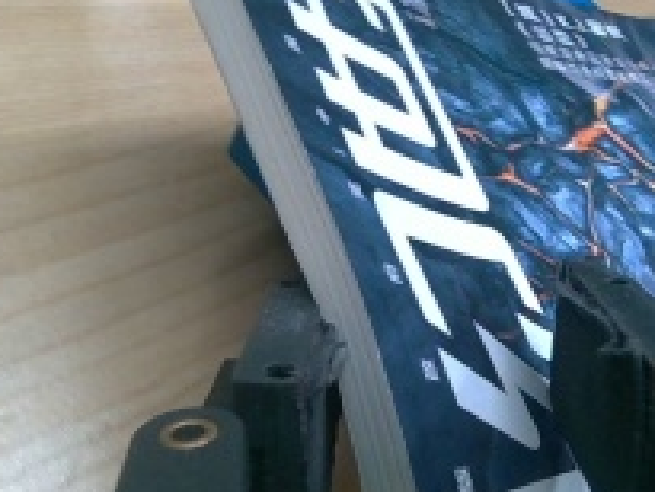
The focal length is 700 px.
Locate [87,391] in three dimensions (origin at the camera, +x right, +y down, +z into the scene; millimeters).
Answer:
(-48, 30, 142)

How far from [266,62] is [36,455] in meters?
0.085

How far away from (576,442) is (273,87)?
0.066 metres

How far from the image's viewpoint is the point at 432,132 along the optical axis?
0.137 metres

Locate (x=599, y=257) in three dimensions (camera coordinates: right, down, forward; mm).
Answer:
(59, 2, 147)

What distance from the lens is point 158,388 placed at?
14.9 centimetres

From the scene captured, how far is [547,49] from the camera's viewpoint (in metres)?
0.192

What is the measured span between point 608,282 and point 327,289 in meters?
0.039

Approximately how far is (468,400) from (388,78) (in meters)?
0.068

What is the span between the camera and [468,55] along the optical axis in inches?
6.65

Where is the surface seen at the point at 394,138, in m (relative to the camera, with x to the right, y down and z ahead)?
(0.012, -0.019, 0.122)

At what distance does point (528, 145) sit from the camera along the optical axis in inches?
6.37

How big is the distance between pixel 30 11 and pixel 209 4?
0.366 feet

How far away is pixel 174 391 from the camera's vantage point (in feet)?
0.492

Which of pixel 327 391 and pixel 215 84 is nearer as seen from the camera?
pixel 327 391

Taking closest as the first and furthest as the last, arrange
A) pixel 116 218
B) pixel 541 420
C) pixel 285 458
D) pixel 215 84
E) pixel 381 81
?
pixel 285 458 < pixel 541 420 < pixel 381 81 < pixel 116 218 < pixel 215 84

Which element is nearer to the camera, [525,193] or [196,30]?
[525,193]

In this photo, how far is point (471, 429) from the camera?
9.2 cm

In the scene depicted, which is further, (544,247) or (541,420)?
(544,247)

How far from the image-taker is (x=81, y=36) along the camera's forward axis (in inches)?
7.81

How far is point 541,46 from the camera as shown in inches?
7.52

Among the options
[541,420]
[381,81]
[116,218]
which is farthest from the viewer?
[116,218]

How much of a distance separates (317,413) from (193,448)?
1.6cm
